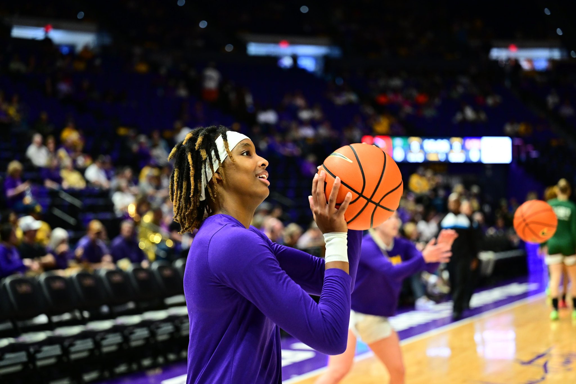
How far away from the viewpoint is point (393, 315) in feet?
14.0

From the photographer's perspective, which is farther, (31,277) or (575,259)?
(575,259)

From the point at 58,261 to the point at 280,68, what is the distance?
46.8 ft

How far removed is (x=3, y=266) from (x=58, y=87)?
28.5 ft

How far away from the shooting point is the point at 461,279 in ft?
29.3

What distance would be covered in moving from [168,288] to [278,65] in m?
14.6

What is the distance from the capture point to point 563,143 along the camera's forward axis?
20078 millimetres

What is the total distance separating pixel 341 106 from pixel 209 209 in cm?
1759

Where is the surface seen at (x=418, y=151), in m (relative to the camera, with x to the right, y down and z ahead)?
(3.82, -1.18, 17.44)

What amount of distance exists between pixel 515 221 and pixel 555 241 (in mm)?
3139

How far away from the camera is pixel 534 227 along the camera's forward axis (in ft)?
16.3

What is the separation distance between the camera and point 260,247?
5.34ft

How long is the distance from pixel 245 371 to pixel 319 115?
1679cm

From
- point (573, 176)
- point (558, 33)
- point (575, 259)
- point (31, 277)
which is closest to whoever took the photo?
point (31, 277)

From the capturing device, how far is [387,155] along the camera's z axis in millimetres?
2129

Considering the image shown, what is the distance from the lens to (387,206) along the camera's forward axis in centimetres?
209

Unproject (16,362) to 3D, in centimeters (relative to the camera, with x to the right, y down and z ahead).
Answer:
(-219, 137, 481)

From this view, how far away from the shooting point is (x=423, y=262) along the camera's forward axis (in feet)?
13.3

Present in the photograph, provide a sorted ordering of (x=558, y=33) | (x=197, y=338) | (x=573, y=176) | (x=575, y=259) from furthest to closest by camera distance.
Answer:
(x=558, y=33) → (x=573, y=176) → (x=575, y=259) → (x=197, y=338)

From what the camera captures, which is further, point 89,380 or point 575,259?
point 575,259

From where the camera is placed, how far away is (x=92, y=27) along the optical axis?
704 inches

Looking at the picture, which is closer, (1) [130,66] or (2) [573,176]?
(1) [130,66]

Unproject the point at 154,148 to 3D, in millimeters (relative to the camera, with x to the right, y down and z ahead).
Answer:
(-2781, -898, 12398)
